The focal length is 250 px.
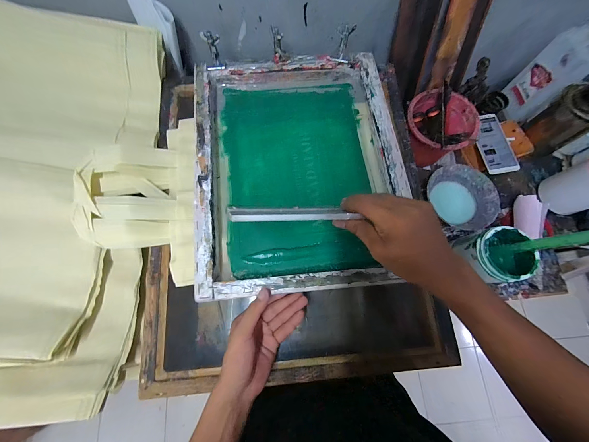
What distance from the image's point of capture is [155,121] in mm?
506

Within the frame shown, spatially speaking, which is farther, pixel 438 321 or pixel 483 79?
pixel 483 79

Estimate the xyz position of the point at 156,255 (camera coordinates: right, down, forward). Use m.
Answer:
(-0.242, 0.061, 0.436)

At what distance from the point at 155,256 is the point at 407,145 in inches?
20.41

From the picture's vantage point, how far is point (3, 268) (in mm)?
419

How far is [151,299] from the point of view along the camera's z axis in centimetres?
41.7

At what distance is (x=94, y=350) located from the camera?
1.316 ft

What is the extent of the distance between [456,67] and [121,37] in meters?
0.730

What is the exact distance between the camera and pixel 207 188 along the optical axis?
1.326 ft

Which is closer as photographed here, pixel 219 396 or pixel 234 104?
pixel 219 396

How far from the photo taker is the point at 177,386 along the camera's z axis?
38.4 cm

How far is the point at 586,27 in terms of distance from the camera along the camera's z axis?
1.642ft

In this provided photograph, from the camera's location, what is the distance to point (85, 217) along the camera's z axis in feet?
1.322

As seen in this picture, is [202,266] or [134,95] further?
[134,95]

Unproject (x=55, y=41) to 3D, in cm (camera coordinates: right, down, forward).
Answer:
(-43.9, -33.1, 45.8)

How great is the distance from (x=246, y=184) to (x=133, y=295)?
284 mm

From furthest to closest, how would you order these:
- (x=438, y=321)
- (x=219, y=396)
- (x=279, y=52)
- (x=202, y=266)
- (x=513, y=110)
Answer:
(x=513, y=110) > (x=279, y=52) > (x=438, y=321) > (x=202, y=266) > (x=219, y=396)

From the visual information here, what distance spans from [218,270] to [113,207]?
0.196 meters

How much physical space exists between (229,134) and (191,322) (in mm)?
382

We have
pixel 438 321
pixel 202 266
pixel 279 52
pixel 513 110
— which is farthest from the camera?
pixel 513 110

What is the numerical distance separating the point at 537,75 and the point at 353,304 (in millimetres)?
705

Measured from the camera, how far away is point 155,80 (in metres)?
0.505

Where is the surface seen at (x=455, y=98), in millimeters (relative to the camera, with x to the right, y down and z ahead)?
(366, -279, 567)
